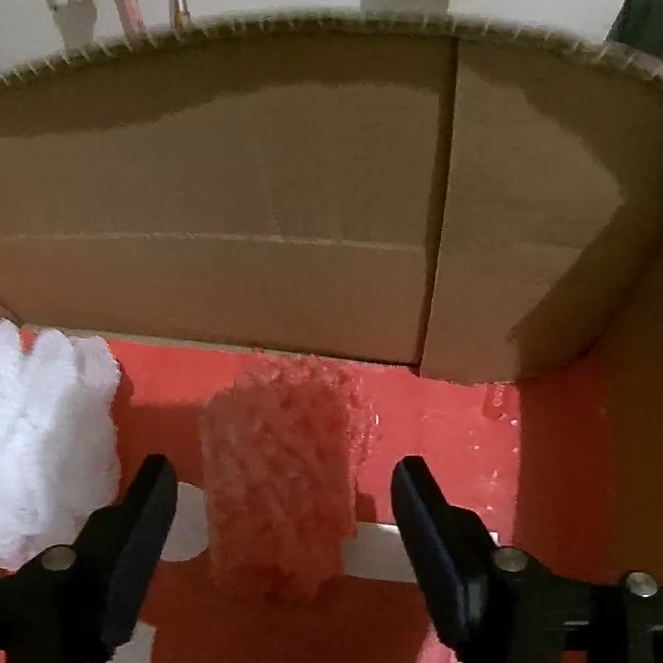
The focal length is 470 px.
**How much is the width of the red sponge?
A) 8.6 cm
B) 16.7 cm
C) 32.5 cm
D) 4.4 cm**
D

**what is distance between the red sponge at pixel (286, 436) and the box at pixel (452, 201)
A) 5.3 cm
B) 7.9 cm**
B

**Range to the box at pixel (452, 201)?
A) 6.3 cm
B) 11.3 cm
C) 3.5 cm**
B

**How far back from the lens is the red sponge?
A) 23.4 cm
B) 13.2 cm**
B

